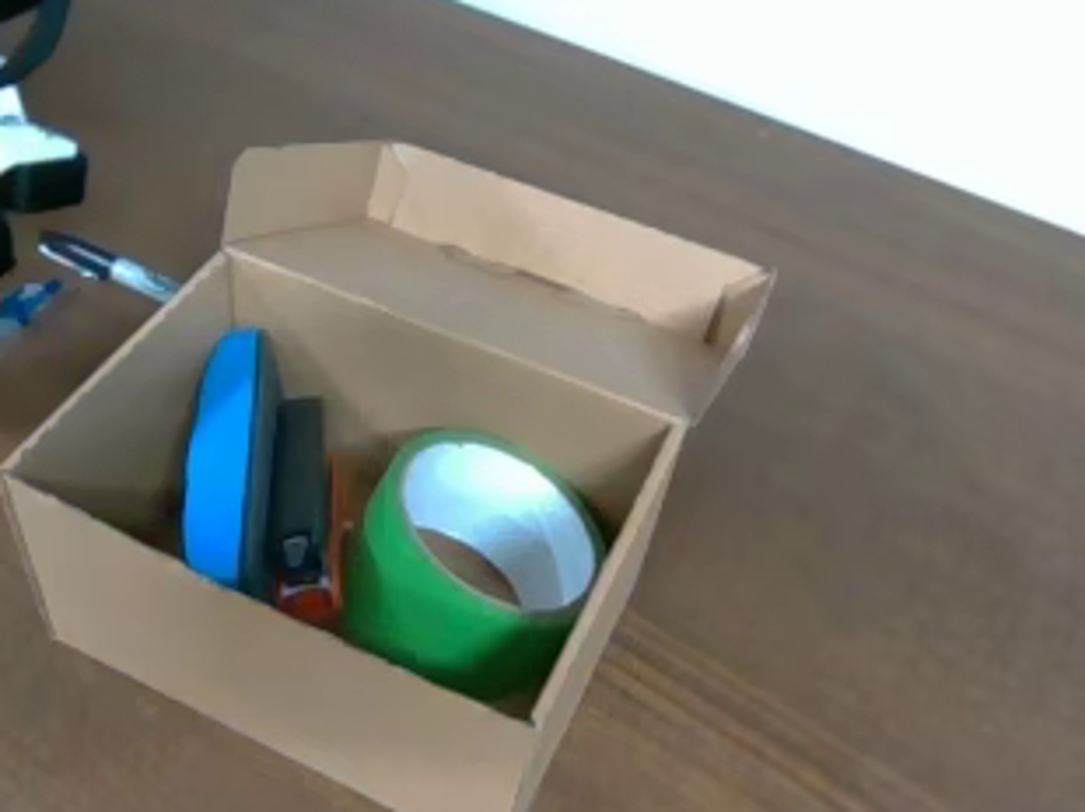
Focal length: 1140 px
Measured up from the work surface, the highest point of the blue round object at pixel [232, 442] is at 8.5 cm.
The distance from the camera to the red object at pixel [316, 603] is 38.3 cm.
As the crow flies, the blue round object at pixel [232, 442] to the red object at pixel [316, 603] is 6.7 cm.
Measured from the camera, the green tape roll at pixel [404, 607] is 39.5 cm away.
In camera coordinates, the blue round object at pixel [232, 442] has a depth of 40.7 cm.
